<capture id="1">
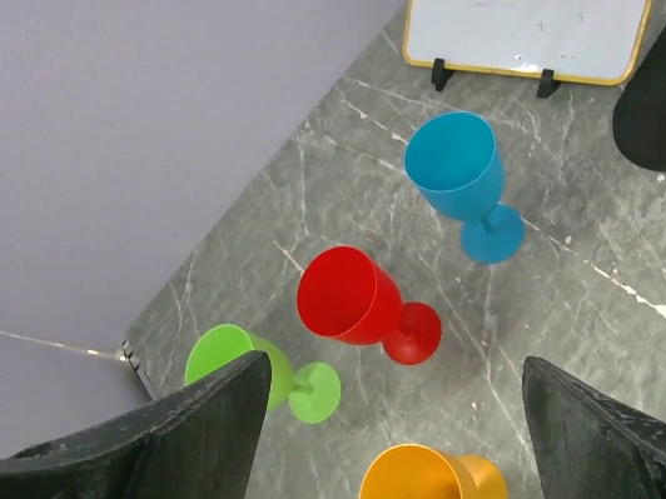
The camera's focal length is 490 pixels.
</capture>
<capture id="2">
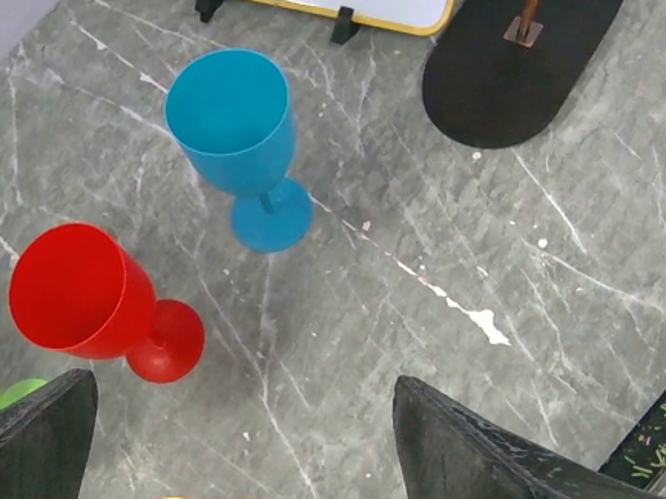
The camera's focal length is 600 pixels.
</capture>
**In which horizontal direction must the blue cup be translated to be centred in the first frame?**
Left

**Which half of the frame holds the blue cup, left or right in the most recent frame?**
Left

